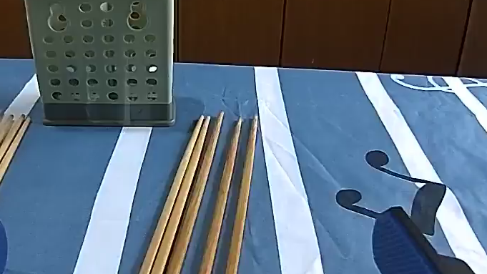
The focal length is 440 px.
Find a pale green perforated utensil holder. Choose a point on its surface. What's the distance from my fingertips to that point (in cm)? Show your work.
Where the fingertips would meet: pixel (195, 210), depth ≈ 12.9 cm
Pale green perforated utensil holder: pixel (98, 32), depth ≈ 37.7 cm
Forward = object depth - fingertip depth = 37.7 - 12.9 = 24.8 cm
Right of the fingertips ≈ -8.2 cm
Down from the fingertips ≈ -8.5 cm
Total distance = √(forward² + right² + down²) = √(24.8² + (-8.2)² + (-8.5)²) = 27.5 cm
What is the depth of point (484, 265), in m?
0.25
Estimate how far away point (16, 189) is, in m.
0.33
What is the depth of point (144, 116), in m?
0.42
